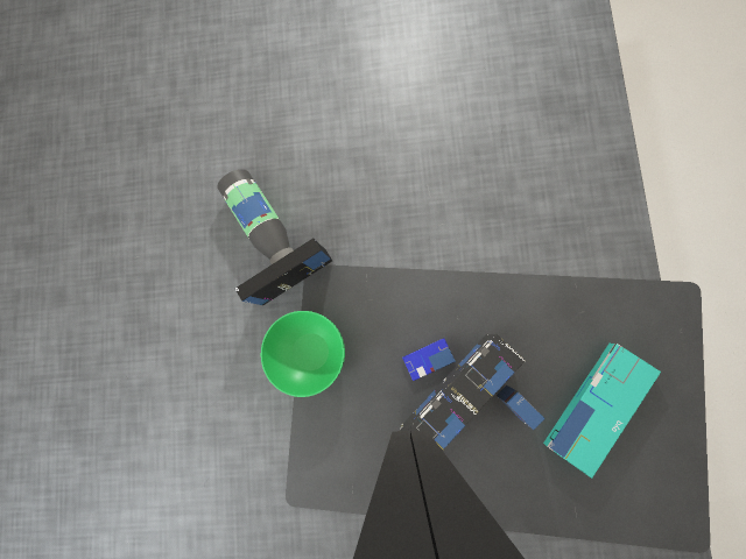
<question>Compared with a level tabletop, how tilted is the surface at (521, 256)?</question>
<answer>0°</answer>
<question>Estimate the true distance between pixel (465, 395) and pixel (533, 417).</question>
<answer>3 inches</answer>
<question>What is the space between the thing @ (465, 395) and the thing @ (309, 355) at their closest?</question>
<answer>3 inches</answer>
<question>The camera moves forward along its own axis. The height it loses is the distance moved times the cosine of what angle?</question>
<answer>10°</answer>
